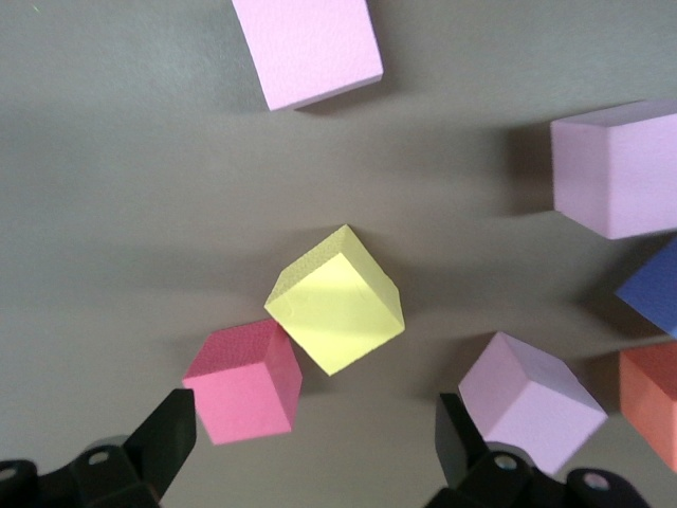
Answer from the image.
<question>Which is closer to the fingertips of the gripper in this image, the purple block @ column 615, row 156 or the yellow block @ column 334, row 301?</question>
<answer>yellow block</answer>
<question>Which side should the gripper move toward to increase its distance from the pink block @ column 243, row 376?</question>
<answer>right</answer>
<question>Based on the image, should the gripper go right or left to steer clear of the orange cube @ column 647, row 367?</question>
<answer>left</answer>
<question>moving the gripper 190 mm forward: do the fingertips end up short of the orange cube @ column 647, row 367?</question>
<answer>Nope</answer>
<question>which way does the pink block @ column 243, row 376 move in the image to get to the purple block @ column 615, row 156, up or down?</question>
<answer>up</answer>
